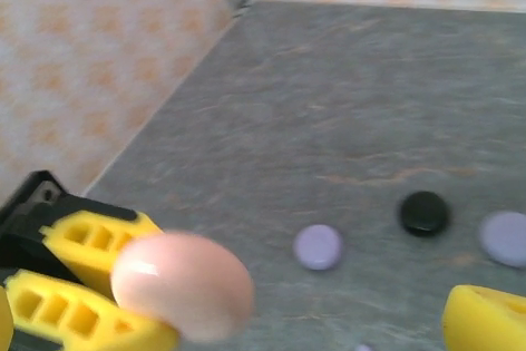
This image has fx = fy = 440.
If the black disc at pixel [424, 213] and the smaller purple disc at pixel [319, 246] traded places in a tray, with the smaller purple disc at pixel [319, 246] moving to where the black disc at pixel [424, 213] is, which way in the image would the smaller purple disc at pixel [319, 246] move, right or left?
right
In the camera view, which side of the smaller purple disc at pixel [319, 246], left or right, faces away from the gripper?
right
